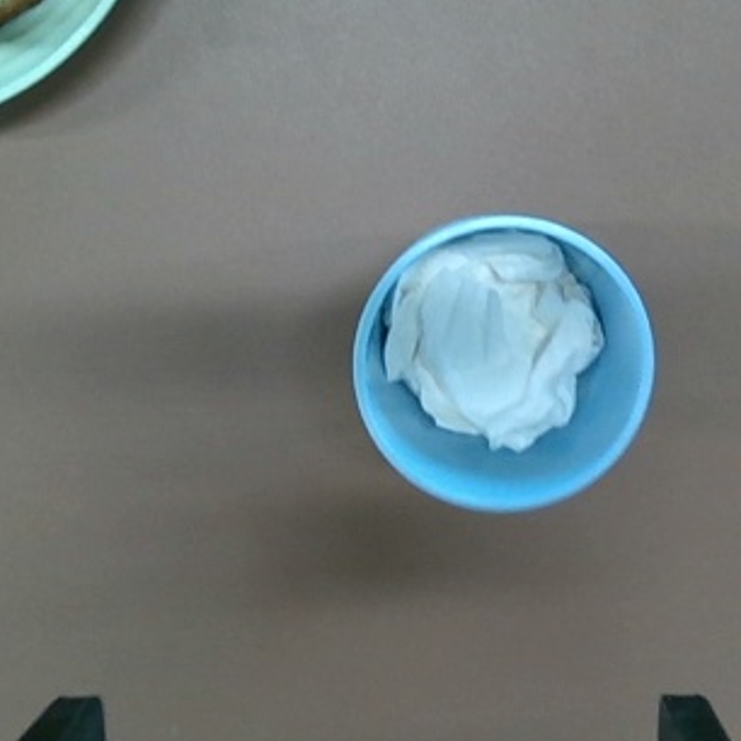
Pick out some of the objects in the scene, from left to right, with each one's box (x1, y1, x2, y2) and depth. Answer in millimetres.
blue bowl: [354, 216, 654, 513], 273 mm
white cream: [385, 232, 603, 450], 294 mm

